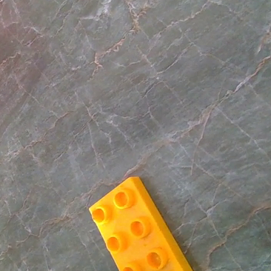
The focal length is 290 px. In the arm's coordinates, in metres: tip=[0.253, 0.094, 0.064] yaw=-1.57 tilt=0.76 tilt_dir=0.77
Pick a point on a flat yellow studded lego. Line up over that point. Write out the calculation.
Flat yellow studded lego: pixel (146, 250)
Spot straight below the gripper: (191, 236)
Gap right in the image ≈ -0.018 m
Gap up in the image ≈ -0.007 m
Image right, in the arm's axes = (cos(yaw), sin(yaw)) = (cos(-1.57), sin(-1.57)) = (0.001, -1.000)
Image up, in the arm's axes = (-sin(yaw), cos(yaw)) = (1.000, 0.001)
Move = gap right × image right + gap up × image up = -0.018 × (0.001, -1.000) + (-0.007) × (1.000, 0.001) = (-0.007, 0.018) m
Target = tip + move = (0.253, 0.094) + (-0.007, 0.018) = (0.246, 0.112) m
Length of the move = √((-0.007)² + 0.018²) = 0.019 m
Lined up before the move (within 0.02 m)? 0.019 < 0.02, so yes
